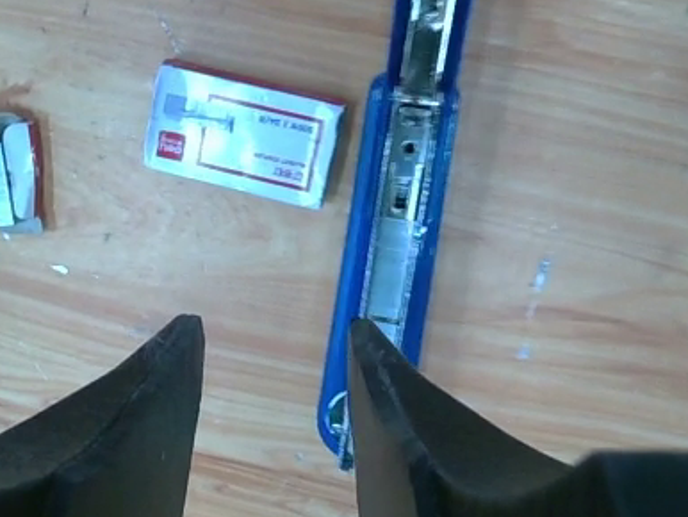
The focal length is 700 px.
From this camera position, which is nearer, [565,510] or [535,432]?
[565,510]

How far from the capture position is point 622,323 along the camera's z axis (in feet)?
0.88

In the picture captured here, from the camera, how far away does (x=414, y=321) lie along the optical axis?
0.837 ft

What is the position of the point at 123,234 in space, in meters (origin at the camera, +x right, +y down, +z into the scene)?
(-0.088, -0.010, 0.274)

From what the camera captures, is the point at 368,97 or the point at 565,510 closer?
the point at 565,510

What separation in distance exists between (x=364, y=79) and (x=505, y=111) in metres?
0.05

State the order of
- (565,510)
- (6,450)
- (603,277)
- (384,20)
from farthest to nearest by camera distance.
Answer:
1. (603,277)
2. (384,20)
3. (6,450)
4. (565,510)

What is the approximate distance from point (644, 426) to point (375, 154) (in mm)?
152

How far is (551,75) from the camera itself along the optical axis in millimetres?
246

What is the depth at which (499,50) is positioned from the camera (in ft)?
0.80

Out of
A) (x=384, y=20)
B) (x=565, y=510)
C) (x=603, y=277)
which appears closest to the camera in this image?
(x=565, y=510)

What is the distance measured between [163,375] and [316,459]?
0.660 feet

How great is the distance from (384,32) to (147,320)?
14.7 cm

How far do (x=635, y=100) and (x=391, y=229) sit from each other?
0.10 meters

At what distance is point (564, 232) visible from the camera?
261 millimetres

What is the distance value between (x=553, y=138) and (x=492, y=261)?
50mm

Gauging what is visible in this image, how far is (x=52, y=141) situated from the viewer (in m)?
0.27

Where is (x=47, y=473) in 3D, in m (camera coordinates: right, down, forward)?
(-0.029, 0.021, 0.066)

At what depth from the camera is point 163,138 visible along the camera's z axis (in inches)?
9.81

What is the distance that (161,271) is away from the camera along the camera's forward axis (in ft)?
0.91

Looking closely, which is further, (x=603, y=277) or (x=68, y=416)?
(x=603, y=277)

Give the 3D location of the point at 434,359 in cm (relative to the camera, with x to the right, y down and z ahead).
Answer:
(3.5, 4.0, 27.9)

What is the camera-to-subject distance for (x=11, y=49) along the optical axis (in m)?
0.26
